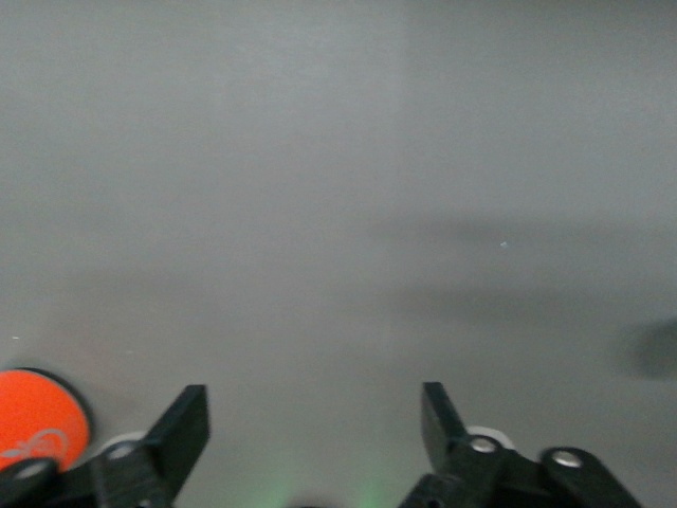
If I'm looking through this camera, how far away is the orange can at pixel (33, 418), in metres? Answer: about 0.610m
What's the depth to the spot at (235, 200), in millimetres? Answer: about 513mm
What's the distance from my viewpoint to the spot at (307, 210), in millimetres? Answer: about 507mm
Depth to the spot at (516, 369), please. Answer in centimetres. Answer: about 54.3cm
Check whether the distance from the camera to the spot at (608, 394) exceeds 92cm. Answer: no
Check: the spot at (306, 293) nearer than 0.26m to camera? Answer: no
